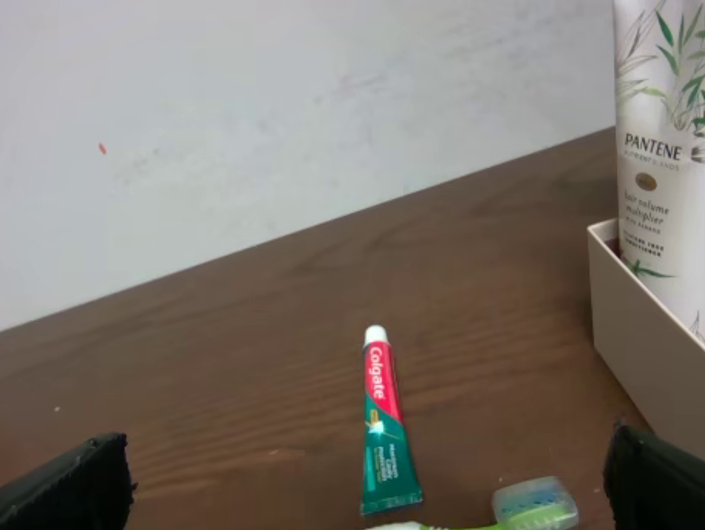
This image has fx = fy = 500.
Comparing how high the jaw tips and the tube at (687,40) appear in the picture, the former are lower.
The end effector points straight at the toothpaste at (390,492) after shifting 1.8 cm to the right and 15.3 cm down.
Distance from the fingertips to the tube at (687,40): 20.7 cm.
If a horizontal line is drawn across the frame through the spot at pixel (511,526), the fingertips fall above it.
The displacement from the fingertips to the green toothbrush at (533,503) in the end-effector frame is 8.5 cm to the right, 13.1 cm down and 9.8 cm forward.
